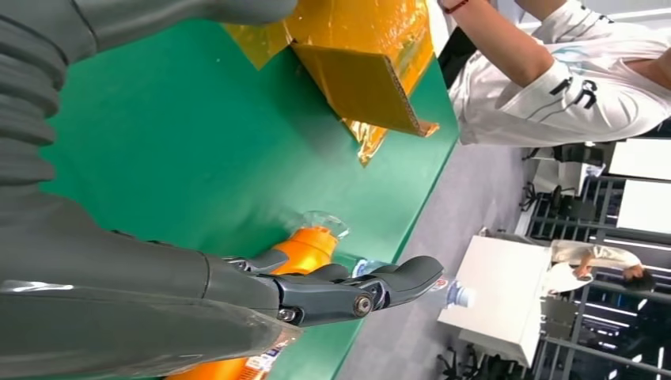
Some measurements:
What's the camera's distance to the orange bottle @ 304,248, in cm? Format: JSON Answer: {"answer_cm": 42.3}
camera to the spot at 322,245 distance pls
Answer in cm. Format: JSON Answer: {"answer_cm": 43.4}
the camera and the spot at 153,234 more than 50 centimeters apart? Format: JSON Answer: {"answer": false}
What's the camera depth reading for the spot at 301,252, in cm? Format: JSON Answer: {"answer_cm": 41.9}
